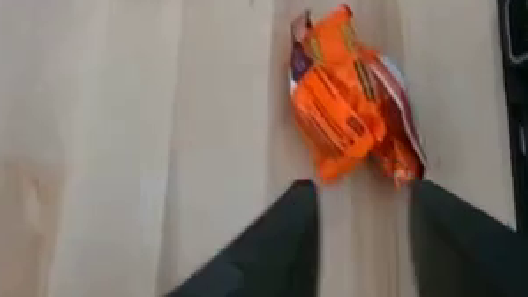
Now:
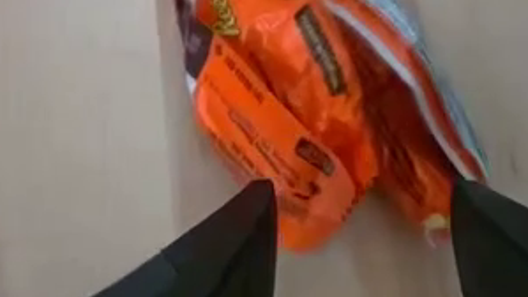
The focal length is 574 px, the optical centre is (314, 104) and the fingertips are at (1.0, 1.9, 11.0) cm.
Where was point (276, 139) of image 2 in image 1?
[337, 115]
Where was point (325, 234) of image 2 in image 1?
[346, 171]
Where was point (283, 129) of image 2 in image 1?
[341, 111]
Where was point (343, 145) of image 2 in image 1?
[370, 122]
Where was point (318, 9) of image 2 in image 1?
[363, 62]
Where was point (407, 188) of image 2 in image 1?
[388, 154]
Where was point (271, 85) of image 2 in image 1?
[338, 90]
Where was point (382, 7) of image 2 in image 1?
[390, 68]
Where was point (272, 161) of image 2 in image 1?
[333, 125]
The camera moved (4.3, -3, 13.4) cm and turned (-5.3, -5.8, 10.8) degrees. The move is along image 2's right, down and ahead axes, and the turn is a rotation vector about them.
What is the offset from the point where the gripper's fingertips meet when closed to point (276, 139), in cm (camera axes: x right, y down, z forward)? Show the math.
Same point in image 1: (337, 115)
Lens distortion: small
With the camera's turn undone = (337, 115) rotated by (5.3, 5.8, -10.8) degrees = (392, 52)
Parallax in x = 392 - 276 = 116 px
Pixels from centre = 392 - 314 = 78 px
Depth = (focal length * move right - pixels from centre * move ahead) / parallax = (574 * 4.3 - 78 * 13.4) / 116 = (2468.2 - 1045.2) / 116 = 1423 / 116 = 12.3 cm
Right of the camera = (x - centre x) * depth / focal length = (276 - 314) * 12.3 / 574 = -0.8 cm
Down from the camera = (y - centre y) * depth / focal length = (139 - 104) * 12.3 / 574 = 0.8 cm
From the fingertips = (right, down, depth) - fingertips = (-0.8, 0.8, 12.3) - (1.0, 1.9, 11.0) = (-1.8, -1.1, 1.3) cm
Between the fingers? no
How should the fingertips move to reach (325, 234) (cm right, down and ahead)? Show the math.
Same point in image 1: (346, 171)
Lens distortion: small
With the camera's turn undone = (346, 171) rotated by (5.3, 5.8, -10.8) degrees = (411, 106)
Parallax in y = 106 - 234 = -128 px
Pixels from centre = 106 - 104 = 2 px
Depth = (focal length * move down - pixels from centre * move ahead) / parallax = (574 * (-3) - 2 * 13.4) / (-128) = (-1722 - 26.8) / (-128) = -1748.8 / (-128) = 13.7 cm
Right of the camera = (x - centre x) * depth / focal length = (325 - 314) * 13.7 / 574 = 0.3 cm
Down from the camera = (y - centre y) * depth / focal length = (234 - 104) * 13.7 / 574 = 3.1 cm
From the fingertips = (right, down, depth) - fingertips = (0.3, 3.1, 13.7) - (1.0, 1.9, 11.0) = (-0.7, 1.2, 2.7) cm
Between the fingers? no
